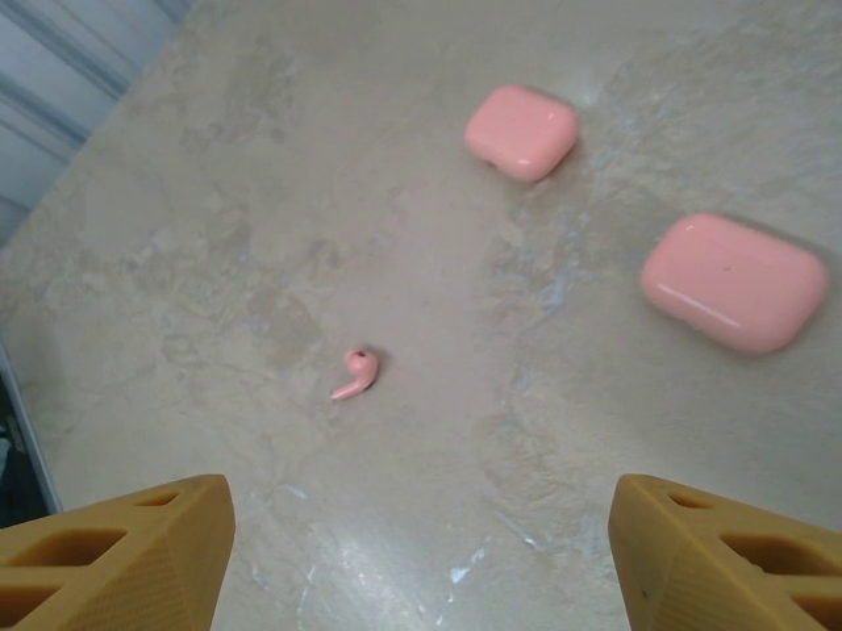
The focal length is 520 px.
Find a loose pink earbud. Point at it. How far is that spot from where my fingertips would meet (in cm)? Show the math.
Where the fingertips would meet: at (421, 499), depth ≈ 9.4 cm
Loose pink earbud: at (357, 373), depth ≈ 27.2 cm
Forward = object depth - fingertip depth = 27.2 - 9.4 = 17.8 cm
Right of the fingertips ≈ -3.2 cm
Down from the fingertips ≈ -0.2 cm
Total distance = sqrt(forward^2 + right^2 + down^2) = sqrt(17.8^2 + (-3.2)^2 + (-0.2)^2) = 18.1 cm
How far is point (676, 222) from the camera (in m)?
0.216
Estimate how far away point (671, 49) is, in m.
0.267
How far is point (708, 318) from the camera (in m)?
0.198
